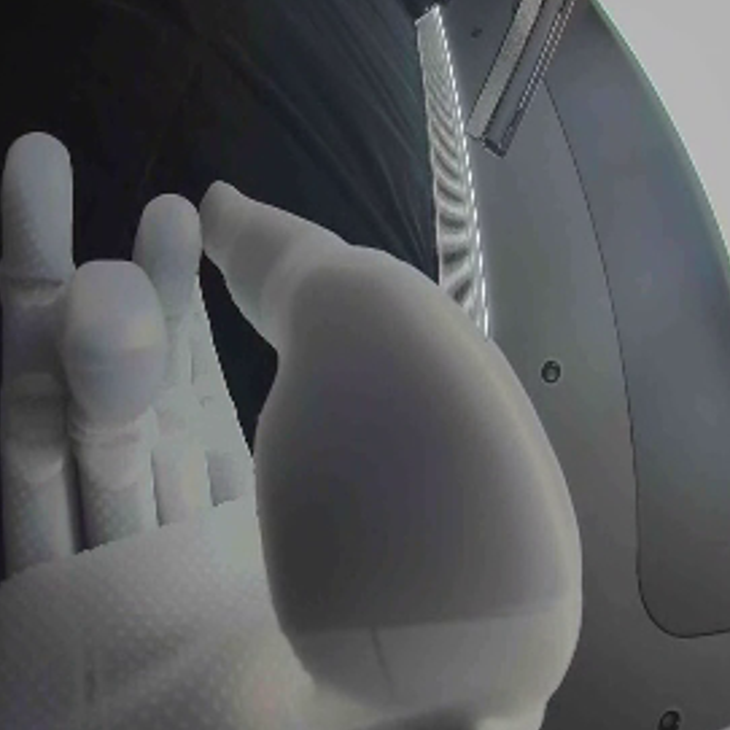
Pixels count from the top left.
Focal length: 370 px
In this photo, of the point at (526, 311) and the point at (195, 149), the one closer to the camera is the point at (195, 149).
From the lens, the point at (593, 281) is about 134 centimetres away.
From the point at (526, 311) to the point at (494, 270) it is 24 centimetres.
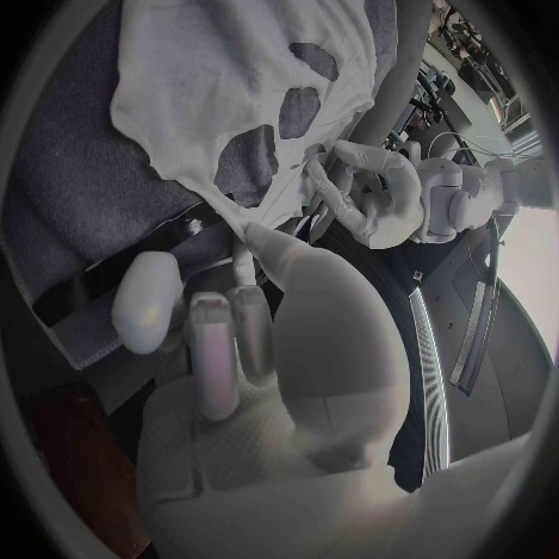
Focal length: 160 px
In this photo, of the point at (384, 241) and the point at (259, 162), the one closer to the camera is the point at (259, 162).
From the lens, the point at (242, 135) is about 7 centimetres away.
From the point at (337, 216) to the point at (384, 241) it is 6 centimetres.
